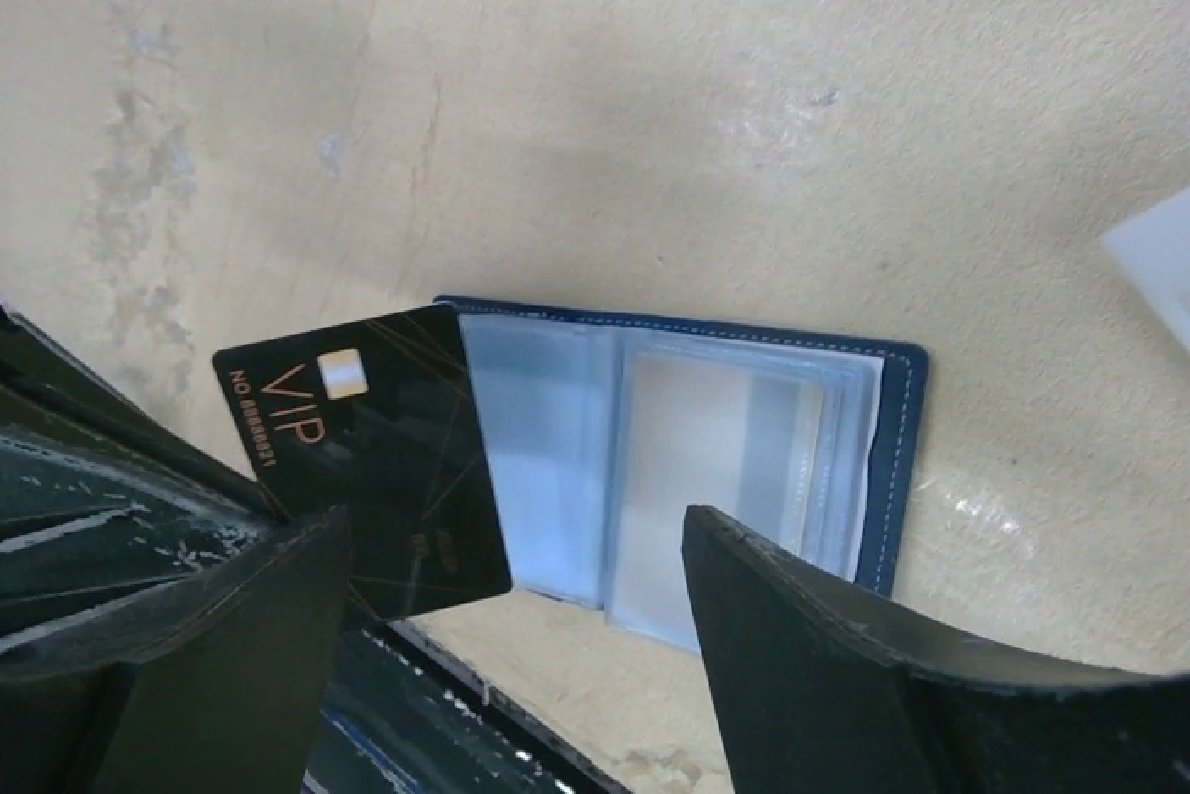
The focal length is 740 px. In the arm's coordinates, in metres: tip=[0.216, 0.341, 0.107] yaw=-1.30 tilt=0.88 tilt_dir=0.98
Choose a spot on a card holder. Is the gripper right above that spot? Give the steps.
Card holder: at (715, 464)
Spot straight below the gripper: (692, 446)
Error right in the image ≈ 0.007 m
Error up in the image ≈ -0.004 m
Image right, in the arm's axes = (cos(yaw), sin(yaw)) = (cos(-1.30), sin(-1.30)) = (0.267, -0.964)
Image up, in the arm's axes = (-sin(yaw), cos(yaw)) = (0.964, 0.267)
Move = error right × image right + error up × image up = 0.007 × (0.267, -0.964) + (-0.004) × (0.964, 0.267) = (-0.002, -0.008) m
Goal = tip + move = (0.216, 0.341) + (-0.002, -0.008) = (0.214, 0.333) m
Distance to move = √((-0.002)² + (-0.008)²) = 0.008 m
Lined up (within 0.02 m)? 0.008 < 0.02, so yes
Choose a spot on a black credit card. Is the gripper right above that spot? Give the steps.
Black credit card: at (358, 457)
Spot straight below the gripper: (692, 446)
Error right in the image ≈ -0.041 m
Error up in the image ≈ 0.008 m
Image right, in the arm's axes = (cos(yaw), sin(yaw)) = (cos(-1.30), sin(-1.30)) = (0.267, -0.964)
Image up, in the arm's axes = (-sin(yaw), cos(yaw)) = (0.964, 0.267)
Move = error right × image right + error up × image up = -0.041 × (0.267, -0.964) + 0.008 × (0.964, 0.267) = (-0.003, 0.042) m
Goal = tip + move = (0.216, 0.341) + (-0.003, 0.042) = (0.213, 0.383) m
Distance to move = √((-0.003)² + 0.042²) = 0.042 m
Lined up (within 0.02 m)? 0.042 ≥ 0.02, so no
